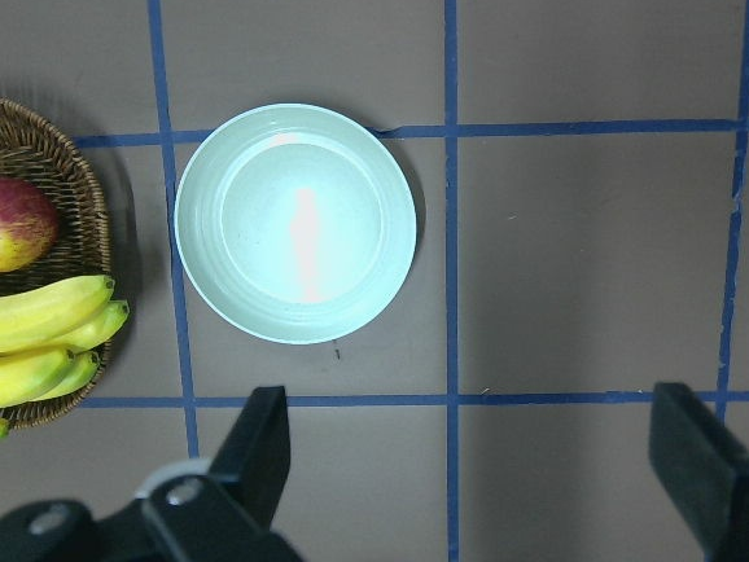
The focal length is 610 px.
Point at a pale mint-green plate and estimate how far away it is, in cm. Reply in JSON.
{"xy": [294, 218], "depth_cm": 50.9}
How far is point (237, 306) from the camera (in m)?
0.51
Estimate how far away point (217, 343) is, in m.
0.54
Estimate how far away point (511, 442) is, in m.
0.55
